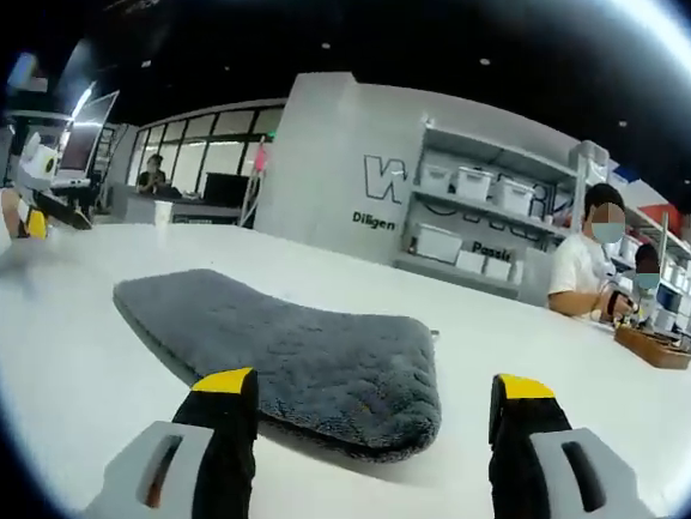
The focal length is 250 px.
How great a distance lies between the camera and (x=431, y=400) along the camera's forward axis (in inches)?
5.40

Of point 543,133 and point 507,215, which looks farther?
point 543,133

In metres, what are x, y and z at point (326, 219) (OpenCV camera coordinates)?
(-0.212, -0.434, 2.765)

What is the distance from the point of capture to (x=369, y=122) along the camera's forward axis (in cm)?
253.5

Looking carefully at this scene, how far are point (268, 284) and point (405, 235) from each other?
7.305ft

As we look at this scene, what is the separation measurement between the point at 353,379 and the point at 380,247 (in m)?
2.51

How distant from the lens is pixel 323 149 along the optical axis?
103.63 inches

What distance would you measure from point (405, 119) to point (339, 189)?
3.594 ft

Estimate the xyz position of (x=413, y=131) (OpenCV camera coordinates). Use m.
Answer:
(0.717, -1.398, 2.430)

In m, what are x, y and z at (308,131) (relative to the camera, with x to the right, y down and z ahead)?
(-0.448, -1.463, 2.623)

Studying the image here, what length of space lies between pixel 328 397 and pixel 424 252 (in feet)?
6.95

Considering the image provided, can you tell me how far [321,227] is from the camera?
278.6 centimetres

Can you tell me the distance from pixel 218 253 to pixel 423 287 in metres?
0.58

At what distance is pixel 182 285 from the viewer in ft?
0.90

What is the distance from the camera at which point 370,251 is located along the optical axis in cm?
268.3

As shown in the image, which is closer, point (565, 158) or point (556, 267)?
point (556, 267)

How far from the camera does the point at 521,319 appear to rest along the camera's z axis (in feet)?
1.81

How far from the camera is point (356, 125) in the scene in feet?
8.42

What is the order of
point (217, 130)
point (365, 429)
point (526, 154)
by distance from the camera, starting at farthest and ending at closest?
point (217, 130), point (526, 154), point (365, 429)

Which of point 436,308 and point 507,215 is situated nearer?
point 436,308

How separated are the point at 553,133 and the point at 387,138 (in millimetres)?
2069

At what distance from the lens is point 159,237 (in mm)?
568

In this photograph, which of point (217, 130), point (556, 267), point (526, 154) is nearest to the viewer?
point (556, 267)
